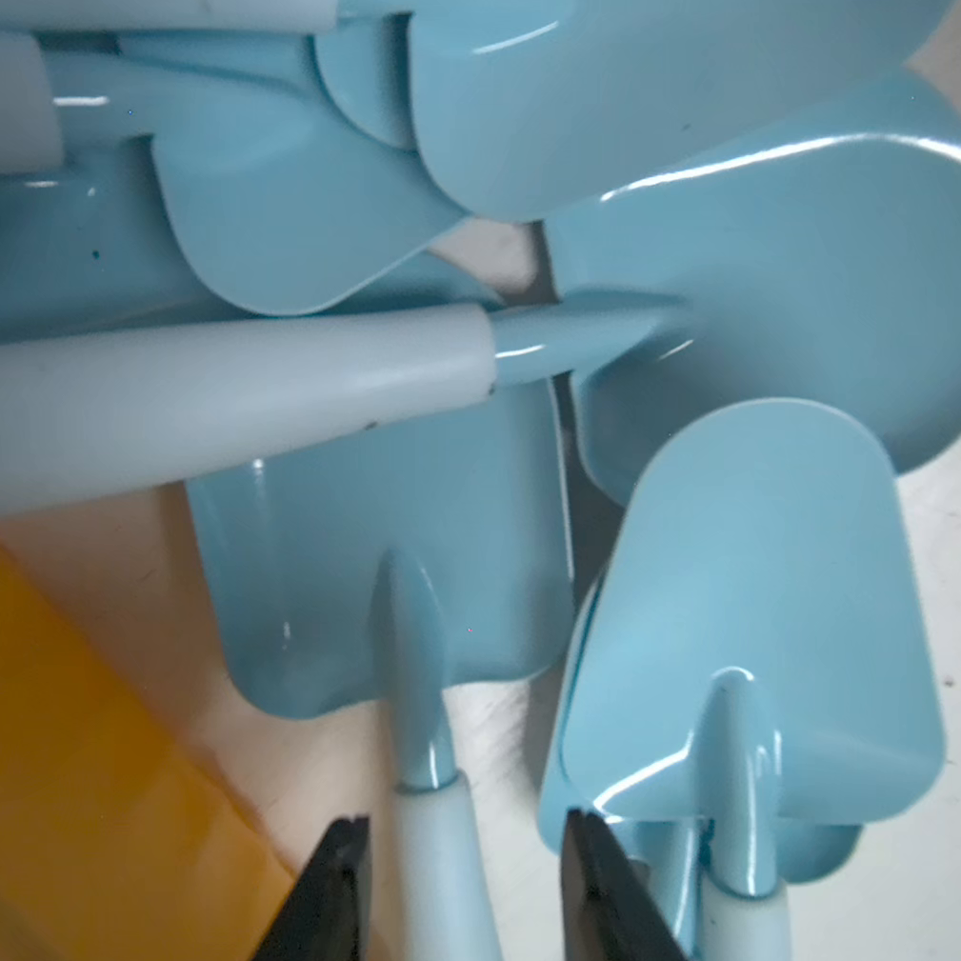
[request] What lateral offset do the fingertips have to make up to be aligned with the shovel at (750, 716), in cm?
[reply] right 6.0
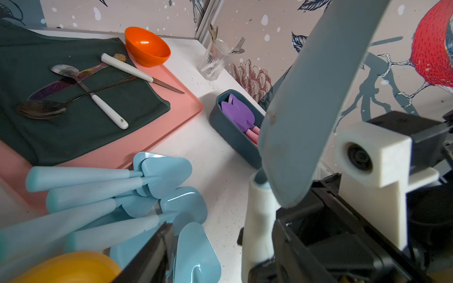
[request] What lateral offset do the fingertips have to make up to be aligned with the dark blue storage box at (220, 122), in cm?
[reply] left 0.7
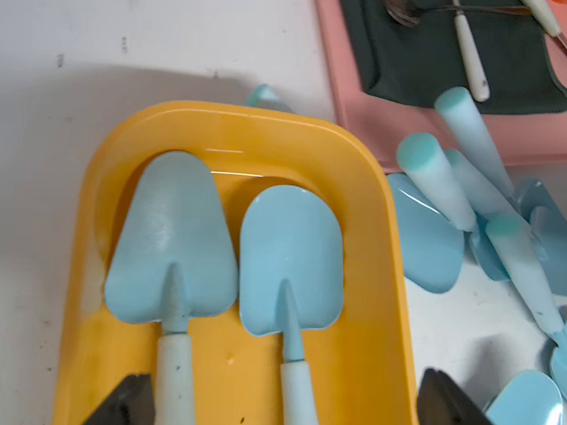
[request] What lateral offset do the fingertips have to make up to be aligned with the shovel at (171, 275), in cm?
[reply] left 6.5
